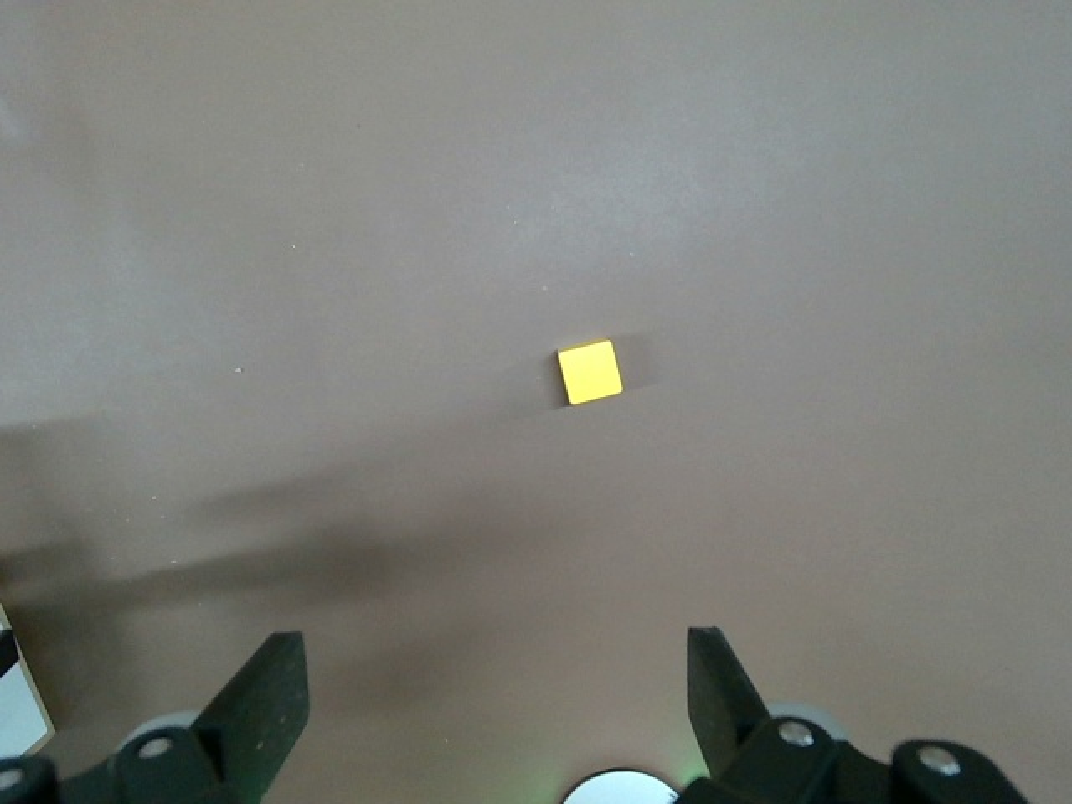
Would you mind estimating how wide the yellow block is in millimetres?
51 millimeters.

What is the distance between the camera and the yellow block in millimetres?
606 millimeters.

